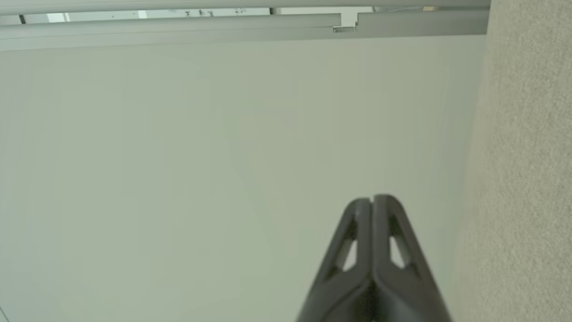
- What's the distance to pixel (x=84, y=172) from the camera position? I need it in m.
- About 0.830 m
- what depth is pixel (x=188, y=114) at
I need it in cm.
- About 76.7 cm
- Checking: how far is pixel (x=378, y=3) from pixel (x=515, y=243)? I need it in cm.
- About 47.3 cm
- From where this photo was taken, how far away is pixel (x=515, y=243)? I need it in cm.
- About 30.3 cm
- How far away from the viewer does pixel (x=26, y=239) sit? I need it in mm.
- About 905 mm
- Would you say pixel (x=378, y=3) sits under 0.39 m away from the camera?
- No
